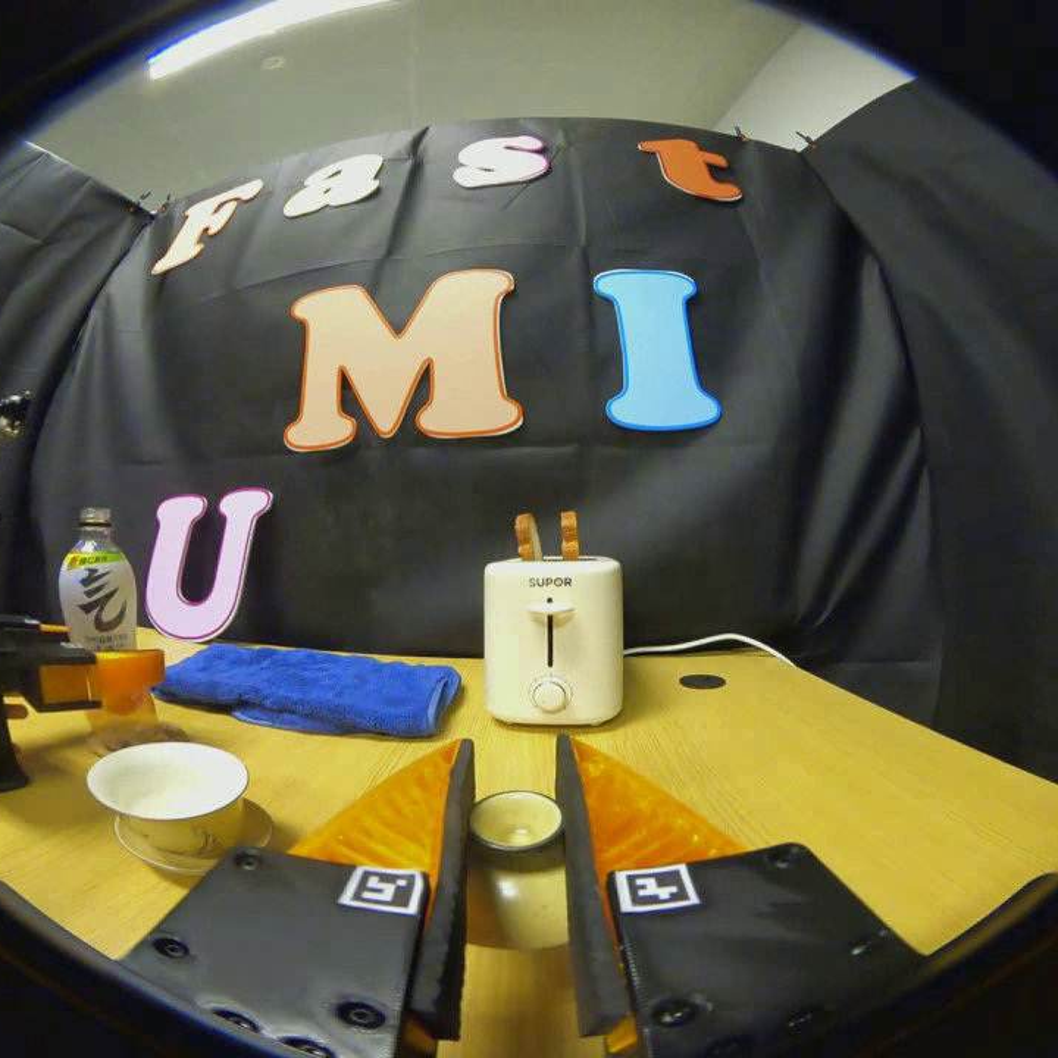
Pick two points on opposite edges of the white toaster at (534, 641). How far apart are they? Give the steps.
Actual size ≈ 12.7 cm
Edge pixels: (485, 641), (622, 641)
Size in the image = 622 - 485 = 137 px
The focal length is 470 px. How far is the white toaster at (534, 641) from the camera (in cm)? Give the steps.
Distance = focal length * actual size / size in the image = 470 * 12.7 / 137 = 43.6 cm
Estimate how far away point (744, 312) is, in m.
0.638
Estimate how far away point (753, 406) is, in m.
0.641
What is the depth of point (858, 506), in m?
0.606
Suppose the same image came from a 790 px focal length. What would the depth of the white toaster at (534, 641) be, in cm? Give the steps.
Distance = focal length * actual size / size in the image = 790 * 12.7 / 137 = 73.2 cm
